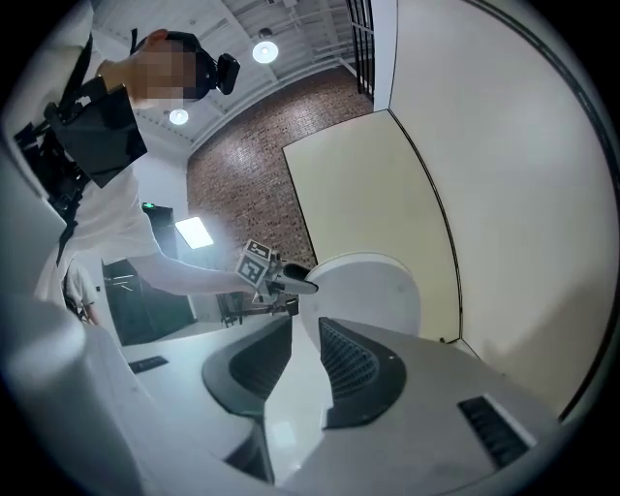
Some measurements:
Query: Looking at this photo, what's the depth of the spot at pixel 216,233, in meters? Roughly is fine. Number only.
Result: 3.21
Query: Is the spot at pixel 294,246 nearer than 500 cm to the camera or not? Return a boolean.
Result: True
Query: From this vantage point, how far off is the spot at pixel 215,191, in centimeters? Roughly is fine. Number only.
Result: 323
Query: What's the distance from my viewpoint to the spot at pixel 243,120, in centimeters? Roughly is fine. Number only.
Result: 301
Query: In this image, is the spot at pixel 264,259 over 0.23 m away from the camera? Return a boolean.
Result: True
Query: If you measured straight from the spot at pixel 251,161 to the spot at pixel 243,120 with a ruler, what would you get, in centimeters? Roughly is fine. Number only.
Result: 151
